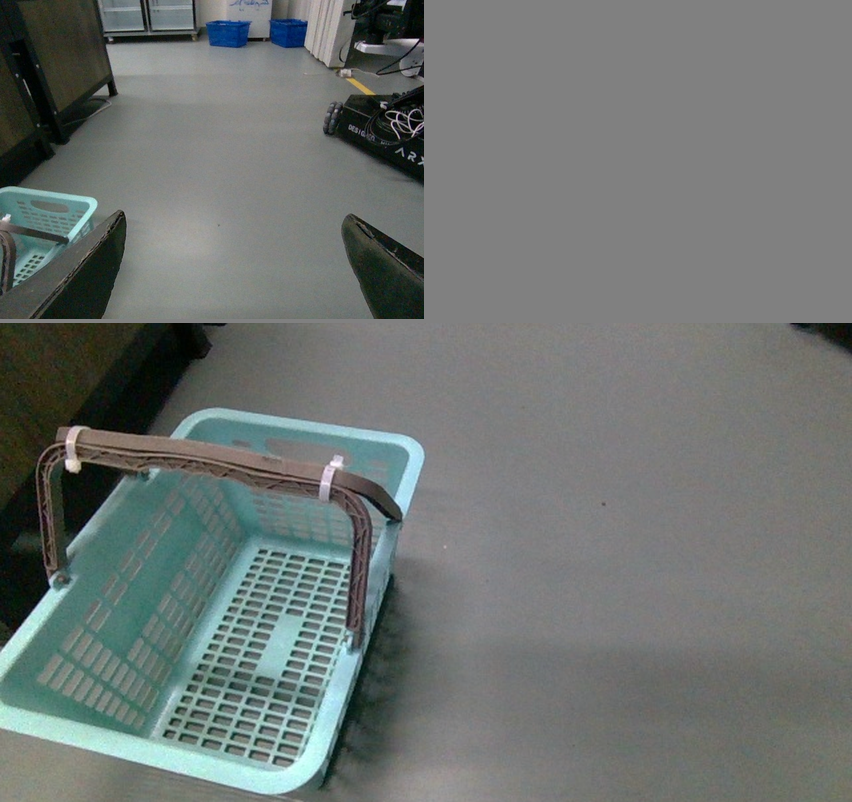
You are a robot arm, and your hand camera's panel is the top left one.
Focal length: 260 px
* **estimated depth of pixel (360, 250):** 8.7 cm.
* **camera-to-pixel (387, 279) distance:** 7.7 cm.
* **lens-to-pixel (361, 228) distance:** 8.8 cm.
* **pixel (53, 280) z-depth:** 6.4 cm.
* **measured depth of pixel (65, 267):** 6.8 cm.
* **dist pixel (65, 267) to pixel (97, 305):** 2.0 cm.
* **estimated depth of pixel (97, 305):** 8.0 cm.
